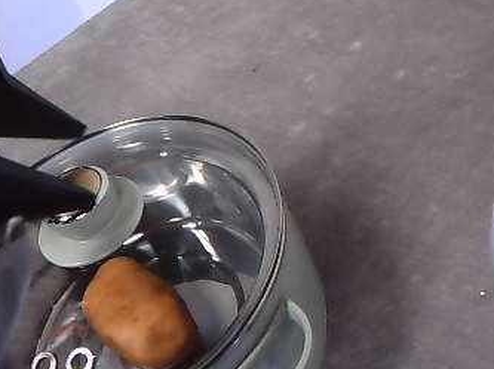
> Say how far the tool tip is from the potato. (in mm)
342
